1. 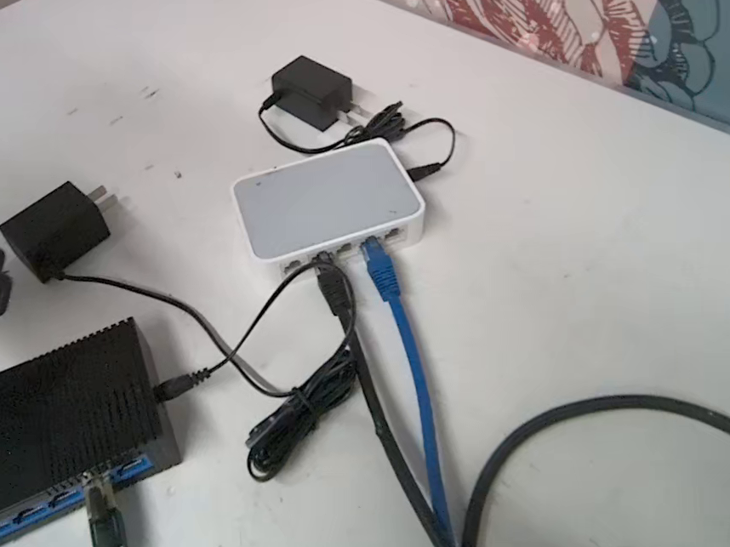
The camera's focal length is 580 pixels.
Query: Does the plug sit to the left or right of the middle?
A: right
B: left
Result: B
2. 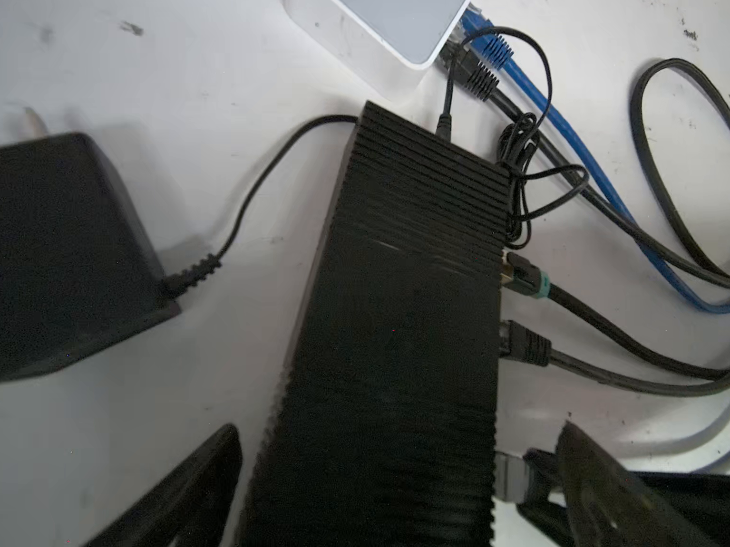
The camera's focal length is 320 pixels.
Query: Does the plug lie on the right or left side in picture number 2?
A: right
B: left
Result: A
